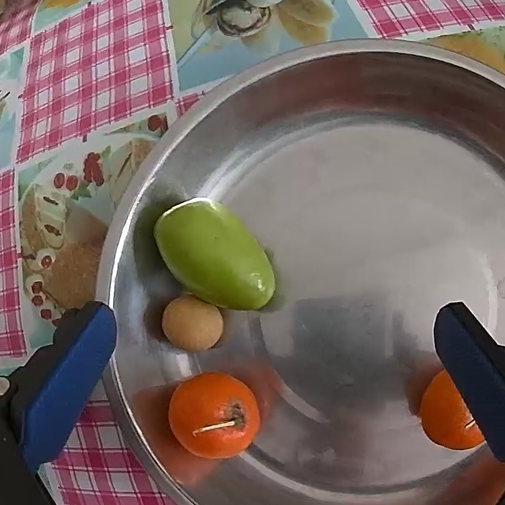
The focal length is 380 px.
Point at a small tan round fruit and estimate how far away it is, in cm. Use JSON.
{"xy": [192, 324], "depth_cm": 15.2}
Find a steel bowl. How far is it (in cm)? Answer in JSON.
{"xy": [400, 67], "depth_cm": 16.8}
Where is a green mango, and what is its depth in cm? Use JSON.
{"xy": [215, 256], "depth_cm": 14.7}
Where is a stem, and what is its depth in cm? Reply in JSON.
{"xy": [220, 425], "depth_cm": 12.0}
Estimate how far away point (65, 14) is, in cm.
26.0
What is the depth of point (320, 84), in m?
0.176
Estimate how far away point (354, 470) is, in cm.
13.8
